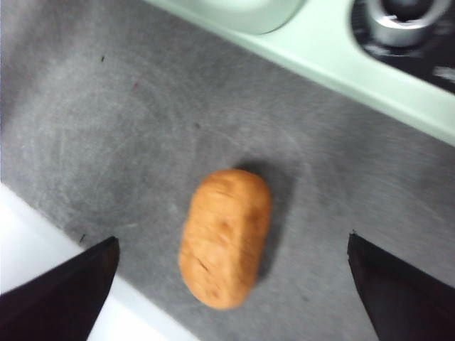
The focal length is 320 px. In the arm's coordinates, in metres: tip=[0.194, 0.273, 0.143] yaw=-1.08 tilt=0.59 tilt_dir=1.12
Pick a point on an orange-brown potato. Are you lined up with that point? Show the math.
Orange-brown potato: at (226, 236)
Spot straight below the gripper: (291, 226)
Offset right in the picture ≈ -0.029 m
Offset up in the picture ≈ -0.004 m
Picture right, in the arm's axes = (cos(yaw), sin(yaw)) = (cos(-1.08), sin(-1.08)) = (0.471, -0.882)
Picture up, in the arm's axes = (-sin(yaw), cos(yaw)) = (0.882, 0.471)
Move = offset right × picture right + offset up × picture up = -0.029 × (0.471, -0.882) + (-0.004) × (0.882, 0.471) = (-0.017, 0.024) m
New position = tip + move = (0.194, 0.273) + (-0.017, 0.024) = (0.177, 0.297) m
Distance to move = √((-0.017)² + 0.024²) = 0.029 m
Lined up (within 0.02 m)? 0.029 ≥ 0.02, so no
